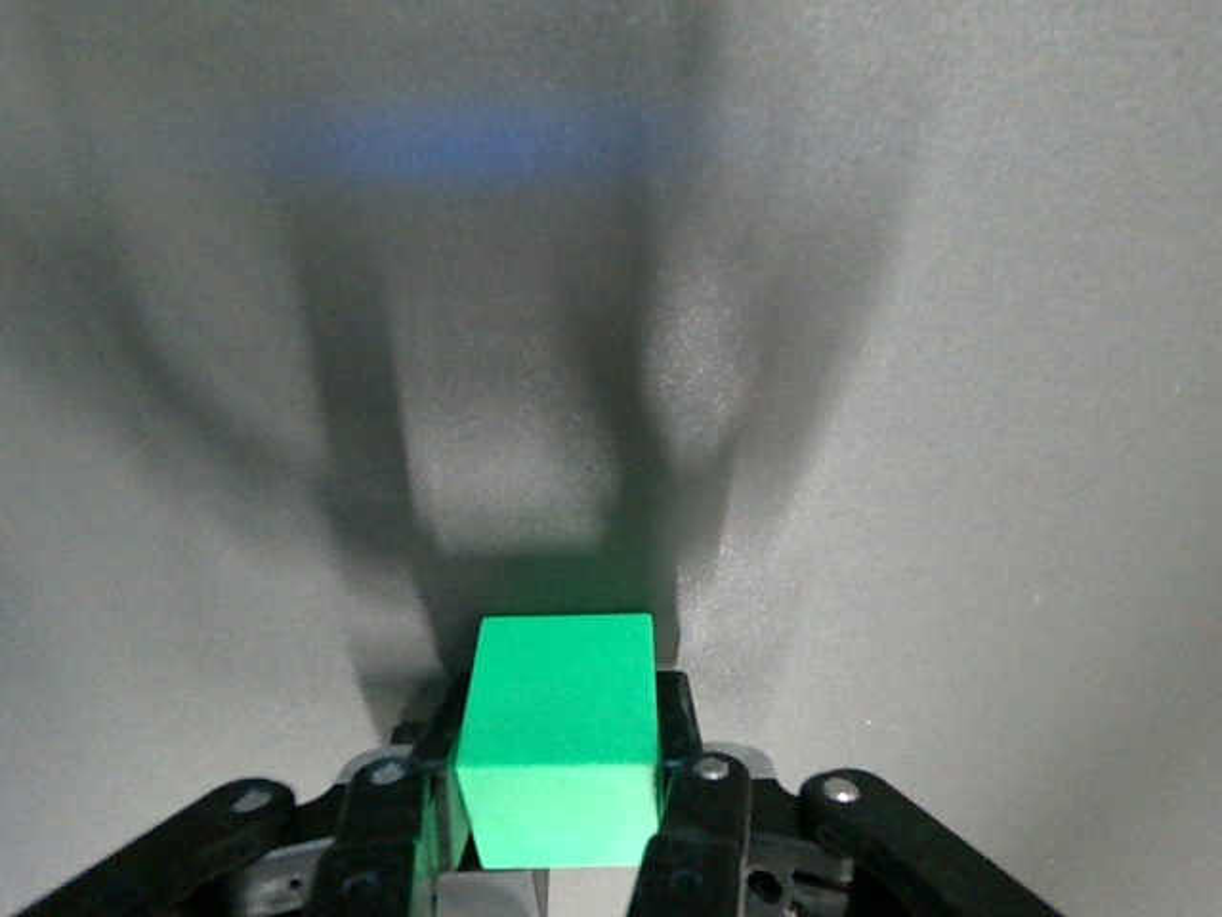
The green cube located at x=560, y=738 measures 4 cm across.
